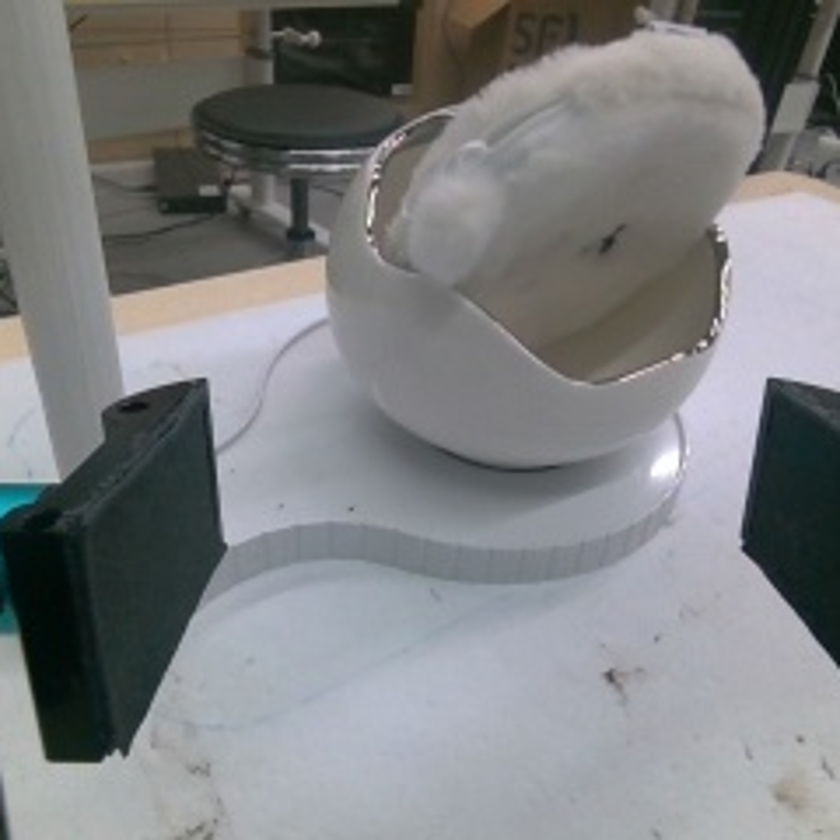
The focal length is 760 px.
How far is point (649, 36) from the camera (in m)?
0.198
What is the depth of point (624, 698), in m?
0.214
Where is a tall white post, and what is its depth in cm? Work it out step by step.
Pixel: (40, 229)
Endpoints: (4, 238), (96, 216)
Apparent span = sqrt((96 - 4)^2 + (238 - 216)^2) = 95 px
Actual span ≈ 2.0 cm
Distance from the camera = focal length * actual span / apparent span = 760 * 2.0 / 95 = 16.0 cm
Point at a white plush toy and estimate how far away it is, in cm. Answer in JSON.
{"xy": [586, 166], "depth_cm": 19.1}
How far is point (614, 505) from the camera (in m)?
0.261
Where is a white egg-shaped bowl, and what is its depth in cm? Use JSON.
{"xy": [516, 372], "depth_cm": 21.3}
